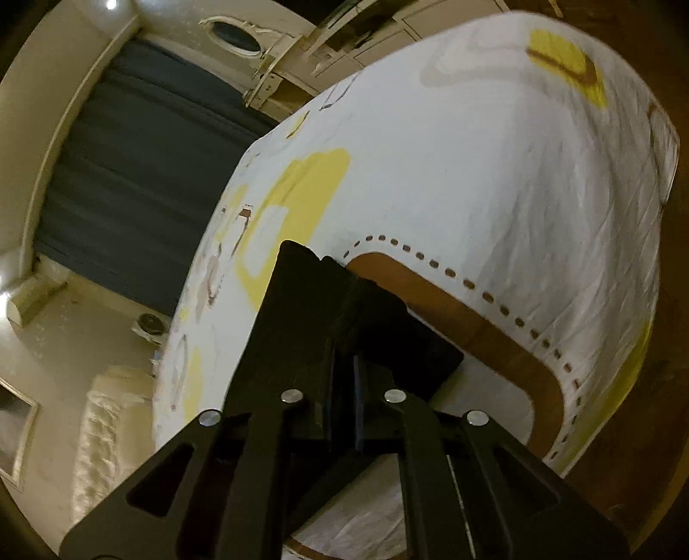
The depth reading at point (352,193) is 18.7cm.
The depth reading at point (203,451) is 5.2cm.
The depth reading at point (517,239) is 8.4cm.
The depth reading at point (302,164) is 30.2cm.
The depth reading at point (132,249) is 226.3cm.
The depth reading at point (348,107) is 26.0cm.
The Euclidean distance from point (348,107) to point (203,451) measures 32.3cm.
